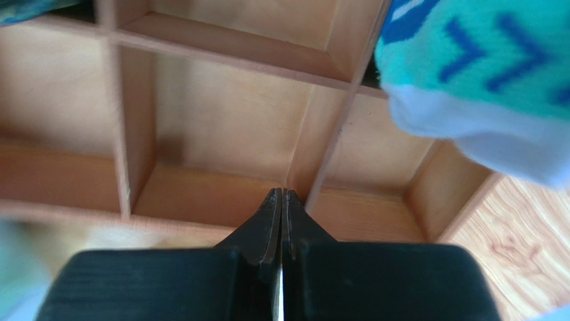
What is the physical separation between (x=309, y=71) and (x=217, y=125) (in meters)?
0.070

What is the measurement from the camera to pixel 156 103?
15.3cm

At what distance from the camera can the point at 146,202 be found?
151mm

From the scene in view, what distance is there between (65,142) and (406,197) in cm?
21.7

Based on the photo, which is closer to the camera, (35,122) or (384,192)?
(35,122)

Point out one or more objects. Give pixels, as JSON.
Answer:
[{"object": "teal-and-white sock", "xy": [481, 73]}]

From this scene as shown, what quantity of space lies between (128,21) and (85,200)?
8.9 cm

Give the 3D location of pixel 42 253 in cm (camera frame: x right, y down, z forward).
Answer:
(-17.7, 7.0, 21.1)

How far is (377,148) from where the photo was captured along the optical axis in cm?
17.9

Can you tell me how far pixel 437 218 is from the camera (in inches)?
7.00

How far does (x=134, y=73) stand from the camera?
0.407ft

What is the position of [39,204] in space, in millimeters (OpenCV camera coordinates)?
(-116, 22, 137)

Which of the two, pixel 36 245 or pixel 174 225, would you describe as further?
pixel 36 245

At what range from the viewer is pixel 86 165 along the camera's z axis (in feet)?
0.520

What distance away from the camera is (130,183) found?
14.0 cm

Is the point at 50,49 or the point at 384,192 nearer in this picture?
the point at 50,49

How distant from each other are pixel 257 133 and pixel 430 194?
116 millimetres

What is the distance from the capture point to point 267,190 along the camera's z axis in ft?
0.589
